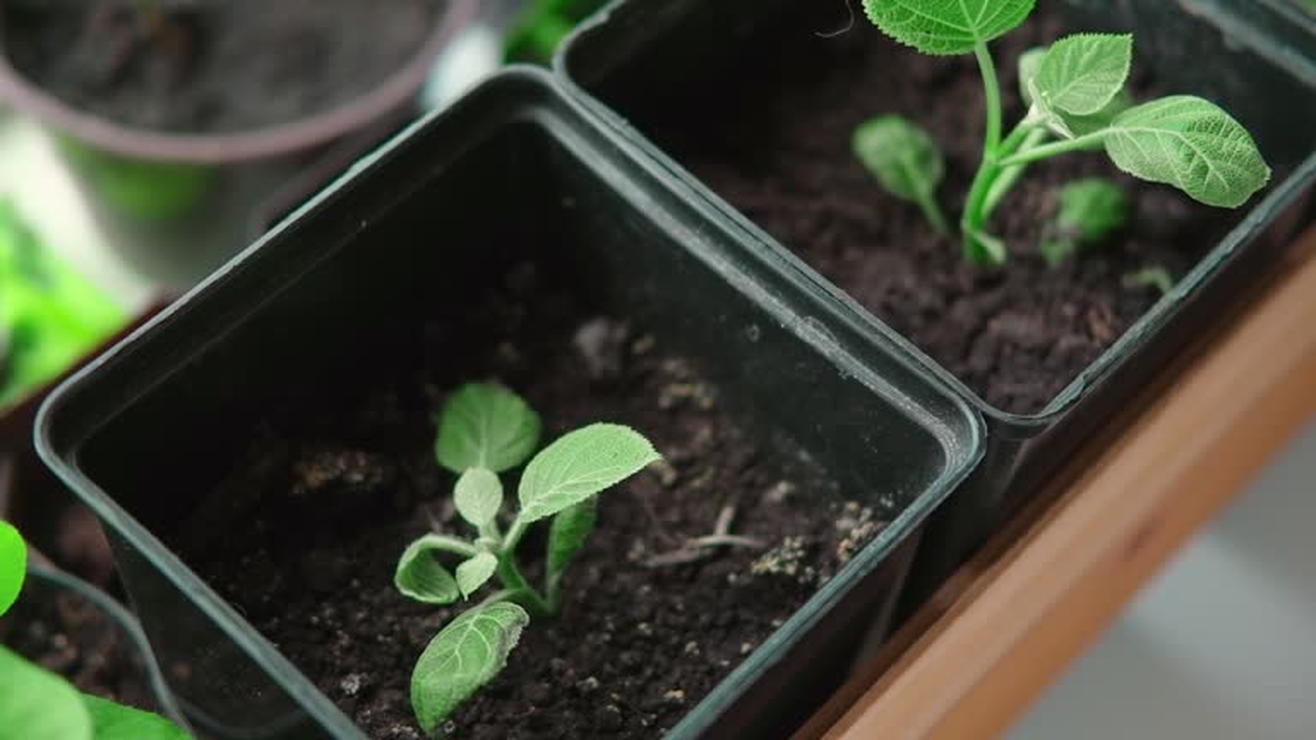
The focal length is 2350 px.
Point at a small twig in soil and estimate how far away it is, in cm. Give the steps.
Location: (706, 543)
Edges: (646, 566), (761, 540)
Size in the image = √((761 − 646)² + (566 − 540)²) = 118 px
True size ≈ 1.5 cm
Depth = focal length × true size / size in the image = 2350 × 1.5 / 118 = 29.9 cm
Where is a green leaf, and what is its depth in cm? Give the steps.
Location: (1188, 149)
Edges: (1111, 124), (1268, 177)
Size in the image = √((1268 − 1111)² + (177 − 124)²) = 166 px
True size ≈ 1.9 cm
Depth = focal length × true size / size in the image = 2350 × 1.9 / 166 = 26.9 cm
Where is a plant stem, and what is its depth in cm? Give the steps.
Location: (987, 160)
Edges: (974, 261), (986, 45)
Size in the image = √((986 − 974)² + (261 − 45)²) = 216 px
True size ≈ 2.8 cm
Depth = focal length × true size / size in the image = 2350 × 2.8 / 216 = 30.5 cm
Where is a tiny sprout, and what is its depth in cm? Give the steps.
Location: (490, 552)
Edges: (422, 727), (538, 418)
Size in the image = √((538 − 422)² + (727 − 418)²) = 330 px
True size ≈ 3.9 cm
Depth = focal length × true size / size in the image = 2350 × 3.9 / 330 = 27.8 cm
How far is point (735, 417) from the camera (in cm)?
32.0
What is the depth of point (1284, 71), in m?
0.324
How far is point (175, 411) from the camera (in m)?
0.287
